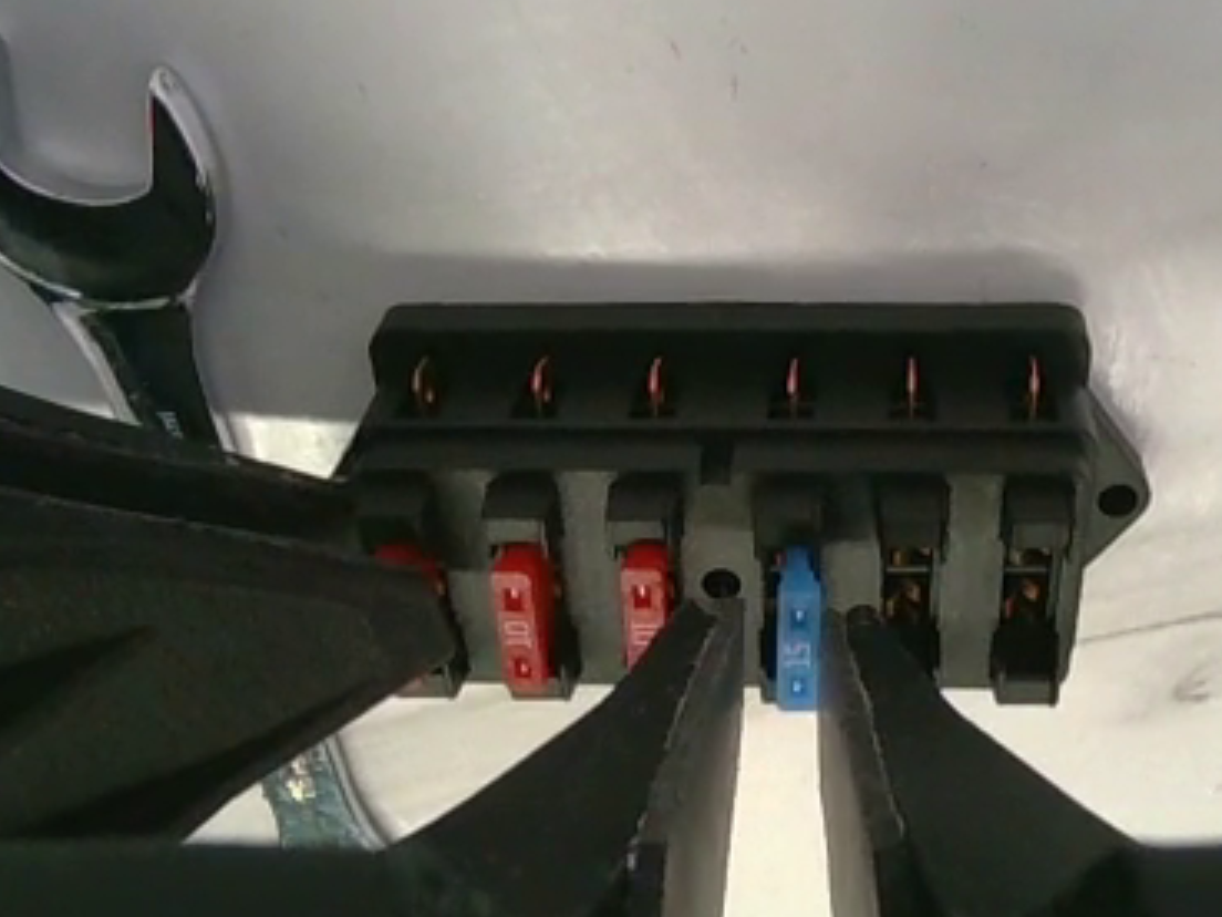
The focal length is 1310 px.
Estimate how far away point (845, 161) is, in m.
0.164
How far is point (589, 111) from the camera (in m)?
0.162
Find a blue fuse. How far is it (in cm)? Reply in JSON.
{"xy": [798, 573], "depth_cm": 15.7}
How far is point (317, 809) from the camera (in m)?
0.226
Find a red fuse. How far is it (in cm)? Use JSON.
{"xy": [523, 583], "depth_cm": 16.1}
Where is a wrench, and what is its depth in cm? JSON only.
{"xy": [111, 264], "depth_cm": 16.8}
